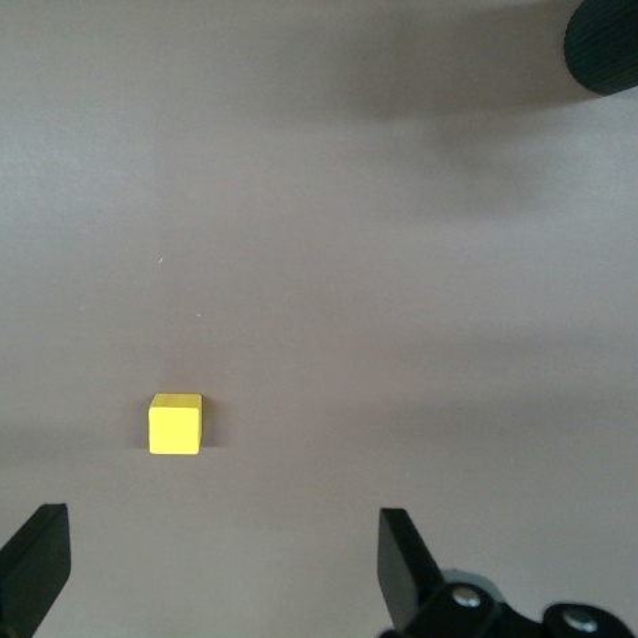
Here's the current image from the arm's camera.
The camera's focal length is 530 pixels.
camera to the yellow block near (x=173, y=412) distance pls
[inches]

~20.7 inches

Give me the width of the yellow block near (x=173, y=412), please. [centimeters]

~5.2 centimeters

